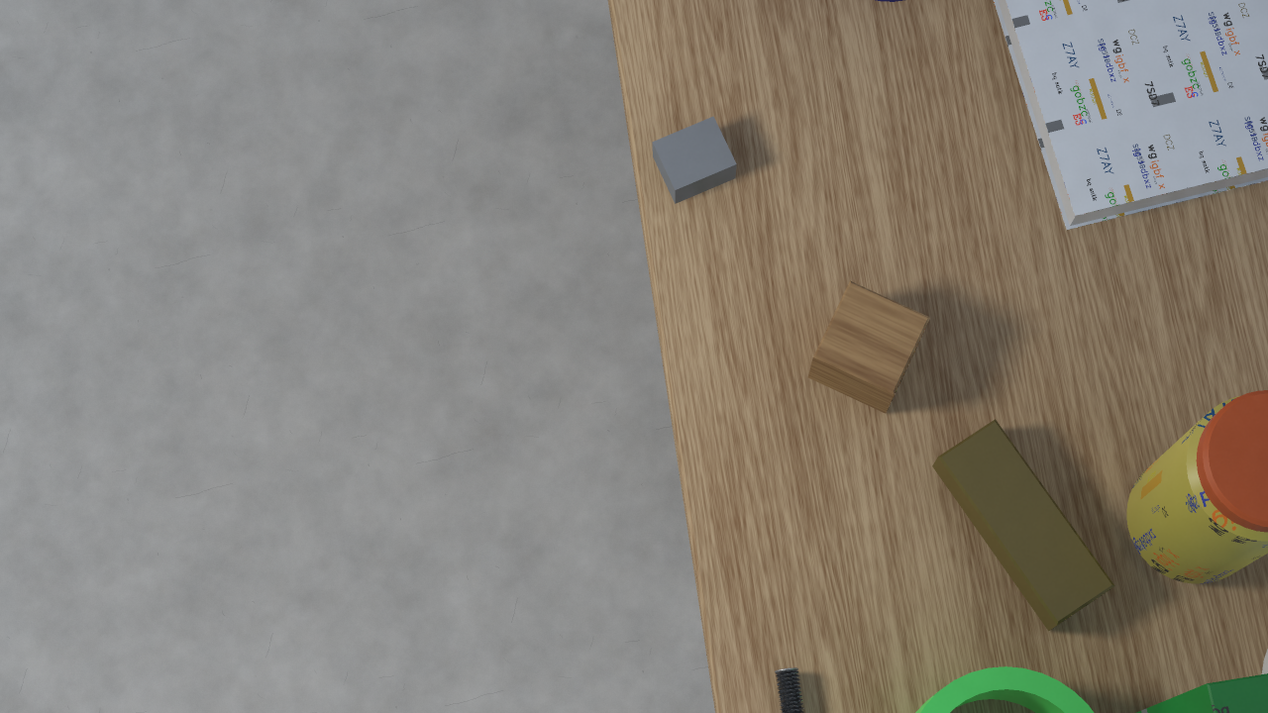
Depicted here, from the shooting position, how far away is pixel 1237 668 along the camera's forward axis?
1.02m

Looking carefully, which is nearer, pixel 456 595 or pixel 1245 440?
pixel 1245 440

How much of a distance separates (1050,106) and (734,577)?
0.29m

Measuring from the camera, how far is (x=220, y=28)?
6.800ft

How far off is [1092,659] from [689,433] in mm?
225

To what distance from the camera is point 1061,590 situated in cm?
100.4

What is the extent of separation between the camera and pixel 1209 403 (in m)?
1.05

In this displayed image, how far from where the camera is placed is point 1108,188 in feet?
3.47

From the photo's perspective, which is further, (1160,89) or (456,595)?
(456,595)

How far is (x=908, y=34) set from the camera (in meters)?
1.10

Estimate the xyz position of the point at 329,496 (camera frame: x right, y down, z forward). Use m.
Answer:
(-0.283, 0.130, 1.952)

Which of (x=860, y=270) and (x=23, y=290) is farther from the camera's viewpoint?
(x=23, y=290)

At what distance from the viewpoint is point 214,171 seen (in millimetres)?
2035

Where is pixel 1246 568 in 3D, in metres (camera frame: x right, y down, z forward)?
(0.300, 0.104, 1.031)

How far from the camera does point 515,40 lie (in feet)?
6.77

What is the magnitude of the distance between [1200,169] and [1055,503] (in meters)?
0.19

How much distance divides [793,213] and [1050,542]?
21.3cm
